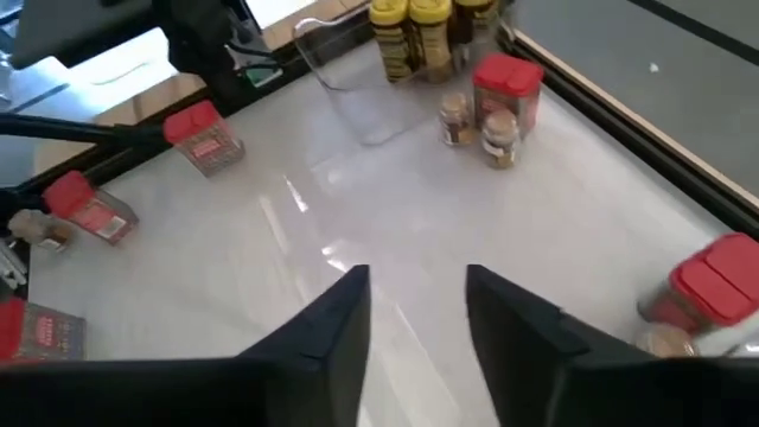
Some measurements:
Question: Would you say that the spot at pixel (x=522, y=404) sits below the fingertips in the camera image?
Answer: Yes

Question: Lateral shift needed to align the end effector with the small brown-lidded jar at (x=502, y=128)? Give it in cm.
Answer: 10.8 centimeters to the right

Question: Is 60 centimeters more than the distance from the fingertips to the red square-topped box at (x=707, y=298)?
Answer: Yes

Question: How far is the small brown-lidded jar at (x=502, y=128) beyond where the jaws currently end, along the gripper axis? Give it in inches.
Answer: 12.2 inches

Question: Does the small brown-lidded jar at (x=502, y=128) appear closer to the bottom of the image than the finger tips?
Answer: No

